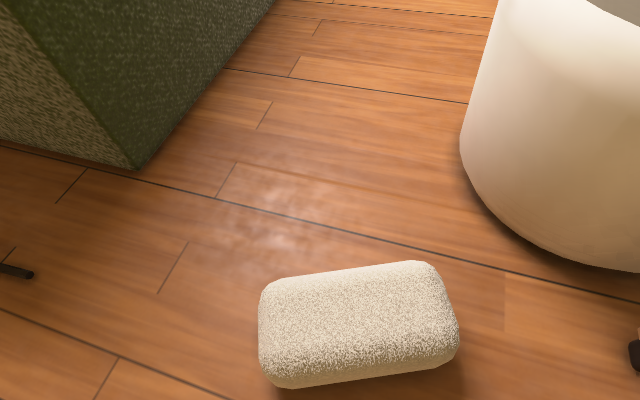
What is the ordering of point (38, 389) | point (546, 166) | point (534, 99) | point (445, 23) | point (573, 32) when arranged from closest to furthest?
1. point (573, 32)
2. point (534, 99)
3. point (546, 166)
4. point (38, 389)
5. point (445, 23)

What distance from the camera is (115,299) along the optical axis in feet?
2.359

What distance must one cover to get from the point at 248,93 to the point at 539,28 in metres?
0.831

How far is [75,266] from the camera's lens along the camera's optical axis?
30.34 inches

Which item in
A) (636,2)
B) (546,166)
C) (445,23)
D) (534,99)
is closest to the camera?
(534,99)

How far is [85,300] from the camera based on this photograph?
72.2 centimetres

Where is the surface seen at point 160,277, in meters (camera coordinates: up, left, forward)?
(-0.171, 0.353, 0.742)

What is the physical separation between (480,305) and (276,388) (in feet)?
1.383

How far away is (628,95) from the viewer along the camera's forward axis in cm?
41.2

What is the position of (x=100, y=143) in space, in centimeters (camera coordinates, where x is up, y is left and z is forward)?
(14.4, 55.9, 85.5)

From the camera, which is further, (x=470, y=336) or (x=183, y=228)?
(x=183, y=228)

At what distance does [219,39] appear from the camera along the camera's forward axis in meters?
1.131

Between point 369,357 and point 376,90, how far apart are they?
81.3 centimetres

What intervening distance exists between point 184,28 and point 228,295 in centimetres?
76.5

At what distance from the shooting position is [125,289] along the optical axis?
2.398 feet

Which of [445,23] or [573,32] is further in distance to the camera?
[445,23]

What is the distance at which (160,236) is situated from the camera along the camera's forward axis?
80.3 cm

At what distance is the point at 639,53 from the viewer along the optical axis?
39.3 cm

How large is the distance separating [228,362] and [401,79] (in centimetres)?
94.2

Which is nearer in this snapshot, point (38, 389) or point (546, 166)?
point (546, 166)

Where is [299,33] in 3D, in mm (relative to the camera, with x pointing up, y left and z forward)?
(640, 79, 1290)

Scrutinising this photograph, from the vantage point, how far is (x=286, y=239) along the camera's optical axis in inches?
30.60

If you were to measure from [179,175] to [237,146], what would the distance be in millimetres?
176
